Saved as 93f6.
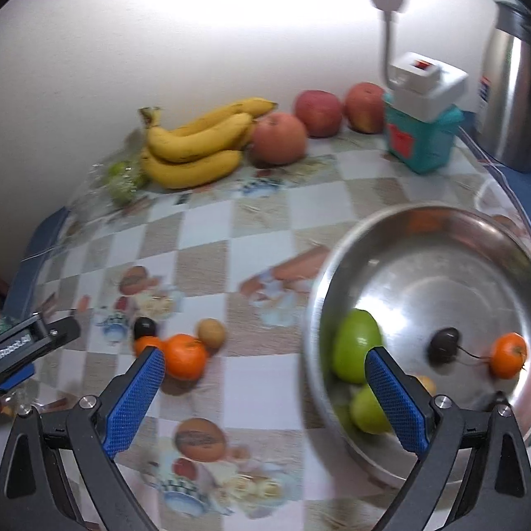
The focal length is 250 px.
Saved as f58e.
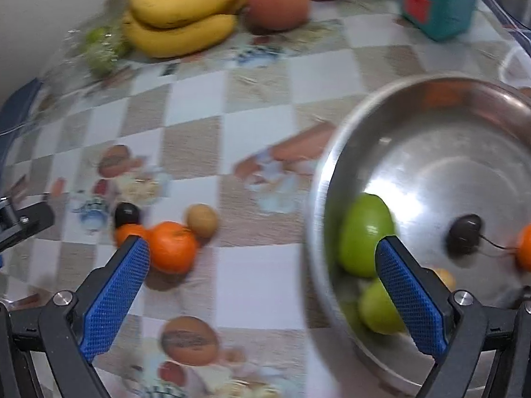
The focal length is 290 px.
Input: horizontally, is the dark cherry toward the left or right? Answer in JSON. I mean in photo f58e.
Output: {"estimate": "right"}
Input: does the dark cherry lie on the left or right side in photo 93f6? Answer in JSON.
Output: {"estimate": "right"}
